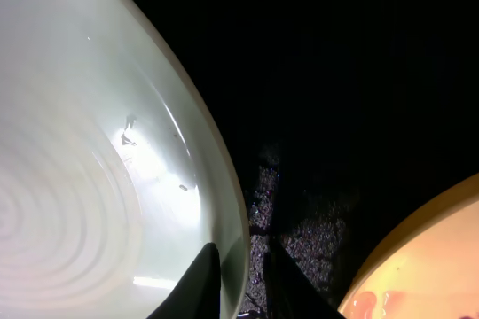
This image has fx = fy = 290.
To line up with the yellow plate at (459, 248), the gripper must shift right.
